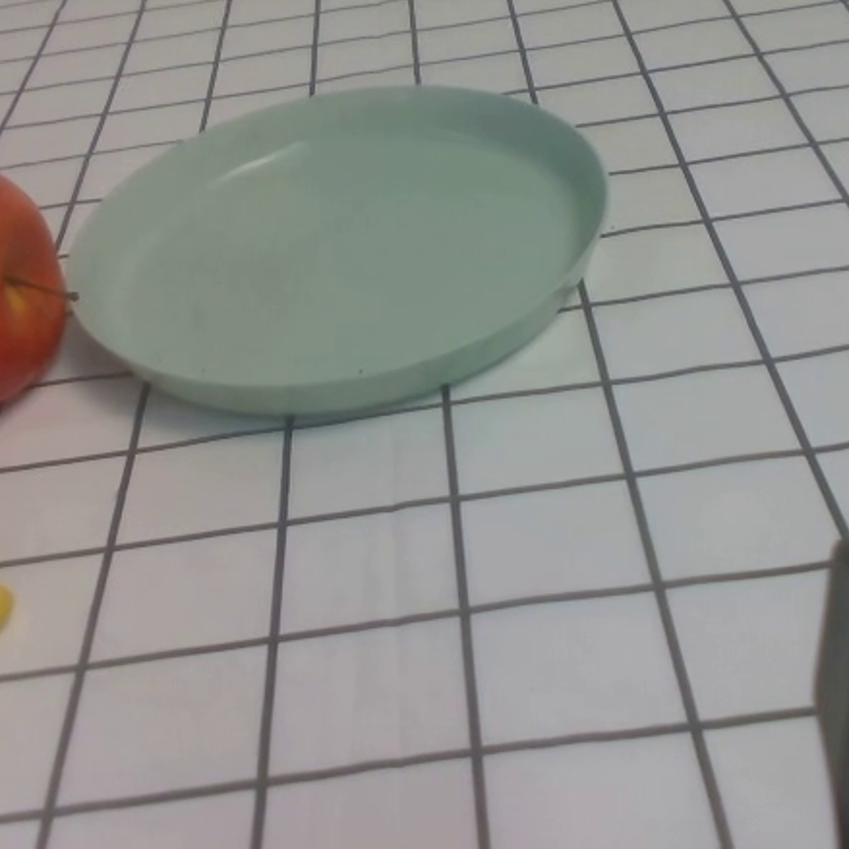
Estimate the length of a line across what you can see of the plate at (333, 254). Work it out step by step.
Actual size ≈ 18.5 cm
Edges: (77, 305), (606, 200)
Size in pixels = √((606 − 77)² + (305 − 200)²) = 539 px
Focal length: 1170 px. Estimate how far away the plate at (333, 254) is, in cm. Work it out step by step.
Distance = focal length × actual size / size in pixels = 1170 × 18.5 / 539 = 40.2 cm
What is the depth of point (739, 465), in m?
0.331
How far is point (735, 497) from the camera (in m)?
0.323
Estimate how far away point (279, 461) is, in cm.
35.4
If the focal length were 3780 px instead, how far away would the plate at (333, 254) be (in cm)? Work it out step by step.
Distance = focal length × actual size / size in pixels = 3780 × 18.5 / 539 = 129.7 cm
